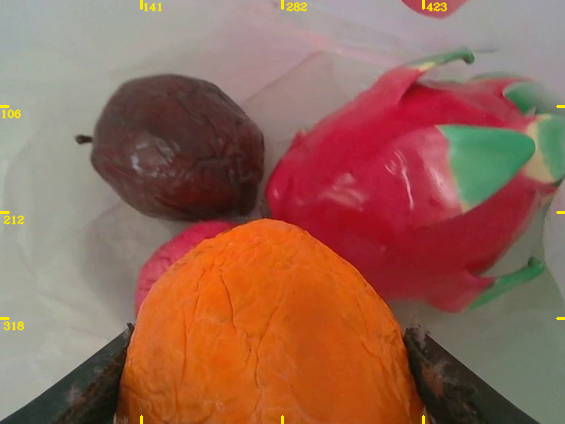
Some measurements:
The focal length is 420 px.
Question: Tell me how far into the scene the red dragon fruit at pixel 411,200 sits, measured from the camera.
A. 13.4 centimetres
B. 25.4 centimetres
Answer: A

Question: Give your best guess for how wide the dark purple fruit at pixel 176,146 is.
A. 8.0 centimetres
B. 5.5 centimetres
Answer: A

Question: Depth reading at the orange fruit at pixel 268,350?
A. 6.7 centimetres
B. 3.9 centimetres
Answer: A

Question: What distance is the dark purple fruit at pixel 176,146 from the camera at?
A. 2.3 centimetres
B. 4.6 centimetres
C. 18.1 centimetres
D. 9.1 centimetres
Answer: C

